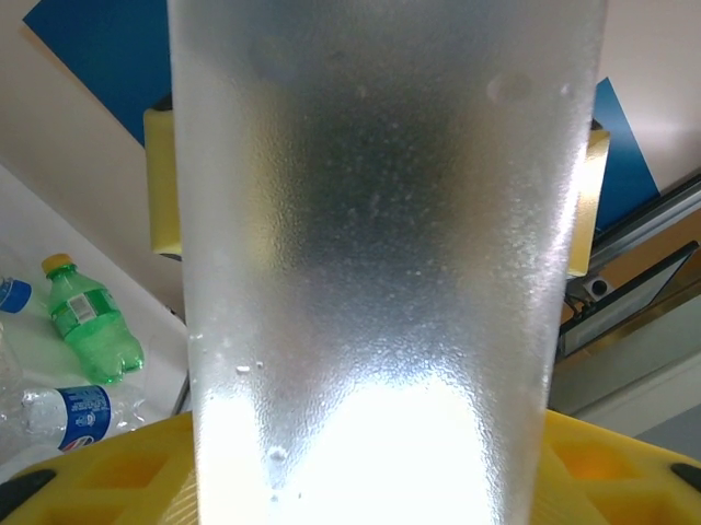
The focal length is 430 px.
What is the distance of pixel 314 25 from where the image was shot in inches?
2.04

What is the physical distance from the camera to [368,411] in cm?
6.2

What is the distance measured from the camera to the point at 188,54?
2.16 inches

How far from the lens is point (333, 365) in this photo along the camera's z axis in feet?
0.20

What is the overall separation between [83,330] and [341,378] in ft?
1.64

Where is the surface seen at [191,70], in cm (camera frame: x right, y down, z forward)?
(-2.1, -2.5, 5.5)

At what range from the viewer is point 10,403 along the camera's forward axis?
0.36 metres

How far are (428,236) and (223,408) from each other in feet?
0.13

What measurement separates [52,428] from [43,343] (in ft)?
0.41

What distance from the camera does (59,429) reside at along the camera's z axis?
369 mm

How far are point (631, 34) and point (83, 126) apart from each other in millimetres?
800

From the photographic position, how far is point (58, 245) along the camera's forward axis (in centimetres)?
55.4

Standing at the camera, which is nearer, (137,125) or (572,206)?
(572,206)

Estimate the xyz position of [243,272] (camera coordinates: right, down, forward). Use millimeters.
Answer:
(-15, 1, 59)

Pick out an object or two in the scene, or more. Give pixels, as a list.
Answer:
- clear bottle [385,272]

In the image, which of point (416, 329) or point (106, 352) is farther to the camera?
point (106, 352)

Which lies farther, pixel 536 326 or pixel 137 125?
pixel 137 125

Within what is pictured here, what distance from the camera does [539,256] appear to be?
0.197 ft
